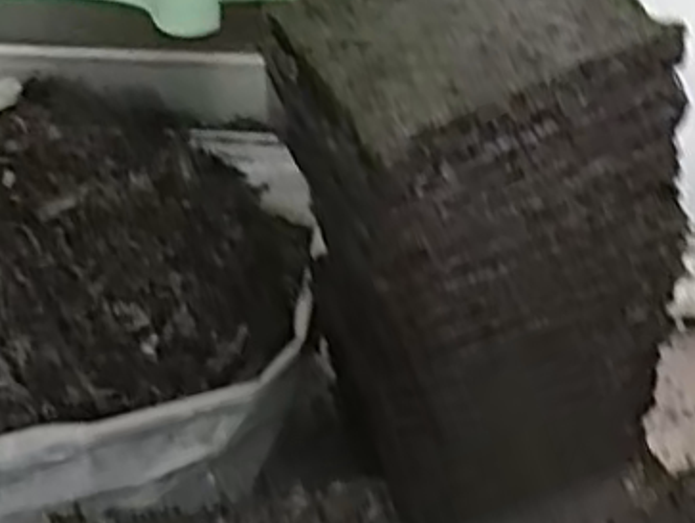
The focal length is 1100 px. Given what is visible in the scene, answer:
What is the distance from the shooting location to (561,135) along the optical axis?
25.25 inches

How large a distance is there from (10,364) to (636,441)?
47.9 cm

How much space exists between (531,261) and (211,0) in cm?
44.7

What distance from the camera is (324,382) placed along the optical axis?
976mm

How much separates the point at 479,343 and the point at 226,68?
19.33 inches

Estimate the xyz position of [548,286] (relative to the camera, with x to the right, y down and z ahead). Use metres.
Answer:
(0.129, 0.016, 0.703)

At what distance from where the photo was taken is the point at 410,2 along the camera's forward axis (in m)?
0.69

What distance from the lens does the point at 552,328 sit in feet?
2.38

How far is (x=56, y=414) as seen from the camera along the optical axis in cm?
73.7

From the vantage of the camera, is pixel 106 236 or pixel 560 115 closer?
pixel 560 115

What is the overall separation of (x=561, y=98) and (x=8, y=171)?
16.56 inches

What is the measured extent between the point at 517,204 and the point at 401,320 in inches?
4.07

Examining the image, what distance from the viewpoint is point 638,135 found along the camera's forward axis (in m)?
0.66

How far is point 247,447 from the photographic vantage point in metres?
0.87

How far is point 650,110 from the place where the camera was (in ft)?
2.16

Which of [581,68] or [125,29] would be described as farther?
[125,29]

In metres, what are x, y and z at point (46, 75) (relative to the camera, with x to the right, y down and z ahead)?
(-0.307, -0.190, 1.111)

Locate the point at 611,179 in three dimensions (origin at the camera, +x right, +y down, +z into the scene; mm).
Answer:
(163, -51, 677)

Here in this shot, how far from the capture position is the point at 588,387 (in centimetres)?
78.0

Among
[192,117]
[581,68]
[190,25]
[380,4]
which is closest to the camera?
[581,68]

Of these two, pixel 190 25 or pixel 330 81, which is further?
pixel 190 25

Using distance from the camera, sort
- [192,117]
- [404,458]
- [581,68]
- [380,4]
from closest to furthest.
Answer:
1. [581,68]
2. [380,4]
3. [404,458]
4. [192,117]

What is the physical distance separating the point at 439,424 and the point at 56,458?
0.25 meters
